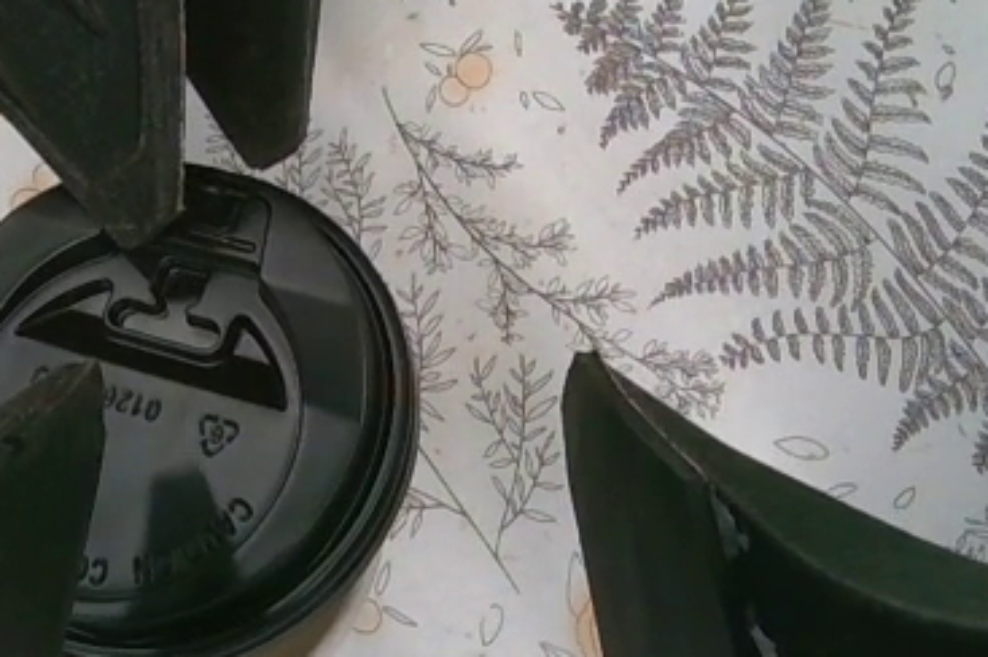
depth from camera for the black lid seen at [249, 346]
Tell me briefly.
=> Maybe 17.3 cm.
quick check: the black lid seen at [249, 346] left or right of the tool tip
Answer in a sentence.
=> That's left.
